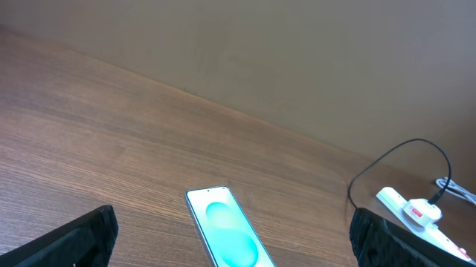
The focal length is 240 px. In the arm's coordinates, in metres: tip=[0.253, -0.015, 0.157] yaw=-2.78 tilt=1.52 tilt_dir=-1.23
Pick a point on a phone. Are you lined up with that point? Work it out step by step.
Phone: pixel (232, 242)
Spot straight below the gripper: below the image
Offset right in the image ≈ 0.061 m
Offset up in the image ≈ 0.118 m
Image right, in the arm's axes = (cos(yaw), sin(yaw)) = (cos(-2.78), sin(-2.78)) = (-0.935, -0.354)
Image up, in the arm's axes = (-sin(yaw), cos(yaw)) = (0.354, -0.935)
Move = offset right × image right + offset up × image up = 0.061 × (-0.935, -0.354) + 0.118 × (0.354, -0.935) = (-0.015, -0.132) m
Target = tip + move = (0.253, -0.015) + (-0.015, -0.132) = (0.238, -0.147) m
Distance to move = √((-0.015)² + (-0.132)²) = 0.133 m
Lined up (within 0.02 m)? 0.133 ≥ 0.02, so no
